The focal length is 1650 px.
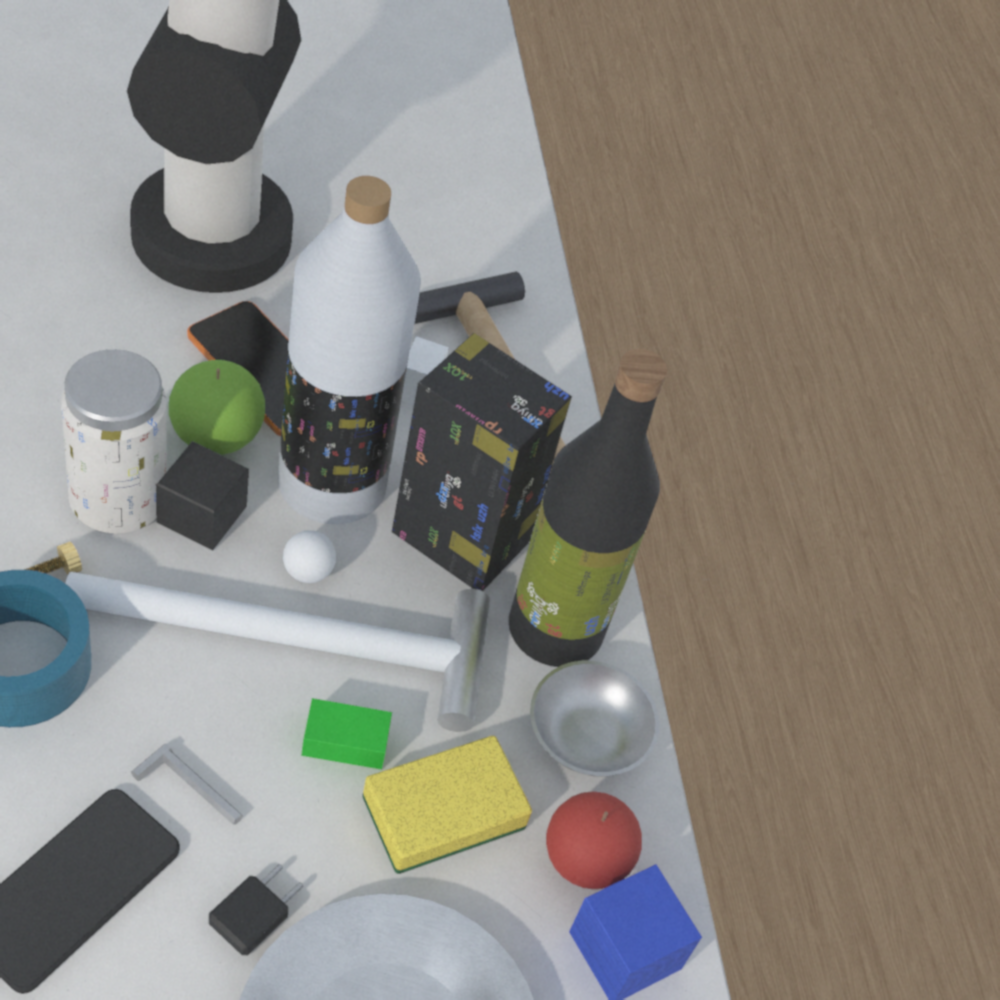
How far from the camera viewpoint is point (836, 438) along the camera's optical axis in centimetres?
266.2

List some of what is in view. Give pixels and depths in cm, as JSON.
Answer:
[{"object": "hammer", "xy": [318, 633], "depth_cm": 121.2}, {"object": "jar", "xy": [114, 439], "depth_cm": 117.1}]

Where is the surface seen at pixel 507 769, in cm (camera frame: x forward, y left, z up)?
(116.2, -0.5, -19.0)

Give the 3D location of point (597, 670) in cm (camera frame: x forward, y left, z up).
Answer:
(123.0, -7.3, -12.7)

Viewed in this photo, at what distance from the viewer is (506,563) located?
4.256 ft

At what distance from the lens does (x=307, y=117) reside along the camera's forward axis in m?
1.593

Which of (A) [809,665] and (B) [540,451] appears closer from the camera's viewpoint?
(B) [540,451]

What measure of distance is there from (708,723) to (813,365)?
2.443ft

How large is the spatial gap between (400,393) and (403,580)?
6.03 inches

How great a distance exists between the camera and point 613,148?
3.016 metres

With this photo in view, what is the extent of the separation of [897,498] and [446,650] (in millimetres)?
1543

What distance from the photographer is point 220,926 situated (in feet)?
3.528

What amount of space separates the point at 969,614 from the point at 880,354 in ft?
1.727

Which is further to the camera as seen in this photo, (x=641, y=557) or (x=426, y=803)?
(x=641, y=557)

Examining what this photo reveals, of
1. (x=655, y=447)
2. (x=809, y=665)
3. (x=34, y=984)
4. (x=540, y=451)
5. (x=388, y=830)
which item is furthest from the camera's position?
(x=655, y=447)

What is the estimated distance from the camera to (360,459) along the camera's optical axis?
1.244 meters

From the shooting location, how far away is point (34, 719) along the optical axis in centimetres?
115.1

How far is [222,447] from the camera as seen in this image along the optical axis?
4.241 ft
